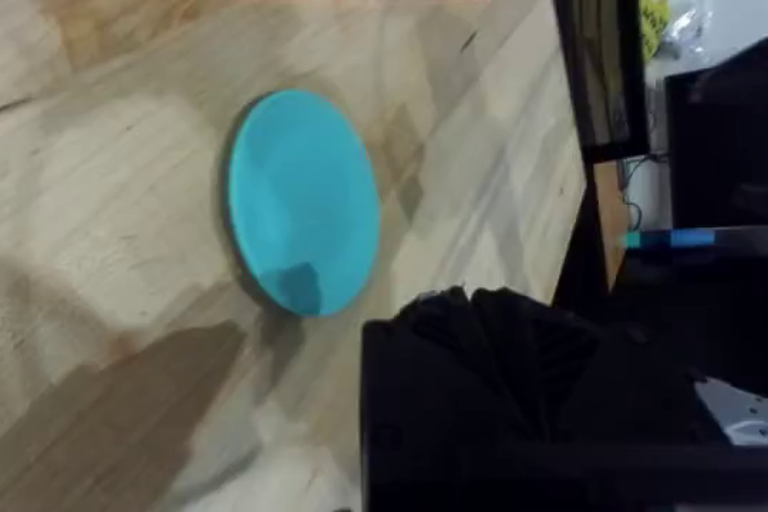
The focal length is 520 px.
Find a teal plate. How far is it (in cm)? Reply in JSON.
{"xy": [302, 185], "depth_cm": 26.1}
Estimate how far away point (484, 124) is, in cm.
48.3
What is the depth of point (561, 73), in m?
0.732
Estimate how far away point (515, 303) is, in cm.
17.7
